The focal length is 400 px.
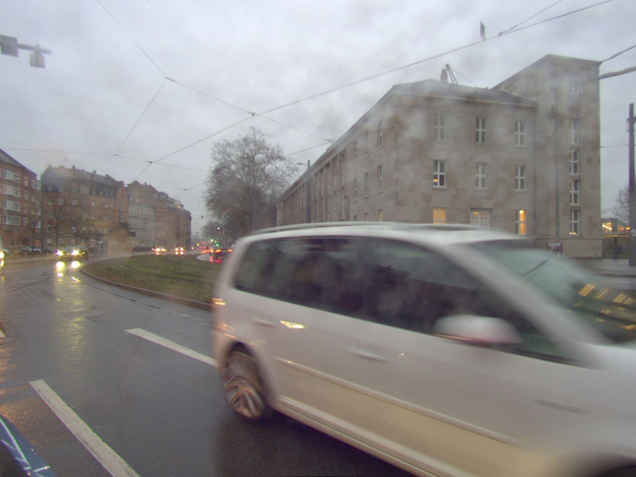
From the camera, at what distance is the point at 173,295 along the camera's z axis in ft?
35.2

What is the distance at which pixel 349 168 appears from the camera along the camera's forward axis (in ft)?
132

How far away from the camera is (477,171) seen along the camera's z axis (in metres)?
31.0

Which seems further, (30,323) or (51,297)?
(51,297)

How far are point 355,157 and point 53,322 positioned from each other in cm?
3376

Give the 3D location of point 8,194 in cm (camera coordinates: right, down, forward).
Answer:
(-5692, -785, 7394)

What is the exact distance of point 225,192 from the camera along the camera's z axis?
5000cm

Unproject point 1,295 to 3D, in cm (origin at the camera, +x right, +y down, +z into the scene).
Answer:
(-1006, 177, 1280)

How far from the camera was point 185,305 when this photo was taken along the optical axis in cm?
937

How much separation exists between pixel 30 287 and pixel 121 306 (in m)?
8.10

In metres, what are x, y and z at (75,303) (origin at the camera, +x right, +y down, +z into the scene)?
(-6.23, 1.63, 10.30)

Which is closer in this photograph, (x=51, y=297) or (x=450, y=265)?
(x=450, y=265)

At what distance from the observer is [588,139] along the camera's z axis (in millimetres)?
31183

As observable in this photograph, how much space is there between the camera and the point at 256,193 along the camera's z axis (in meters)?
56.0

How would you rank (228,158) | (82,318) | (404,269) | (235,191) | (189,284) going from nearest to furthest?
(404,269) → (82,318) → (189,284) → (235,191) → (228,158)

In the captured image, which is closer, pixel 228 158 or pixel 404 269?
pixel 404 269

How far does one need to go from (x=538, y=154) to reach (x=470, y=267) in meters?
34.2

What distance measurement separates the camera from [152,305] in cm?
971

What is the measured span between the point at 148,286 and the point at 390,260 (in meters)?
12.8

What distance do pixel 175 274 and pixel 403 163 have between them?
1770cm

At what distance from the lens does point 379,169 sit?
32.5 metres

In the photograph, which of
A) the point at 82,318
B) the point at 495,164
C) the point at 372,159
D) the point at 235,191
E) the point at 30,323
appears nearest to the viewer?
the point at 30,323

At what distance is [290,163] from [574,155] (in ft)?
117
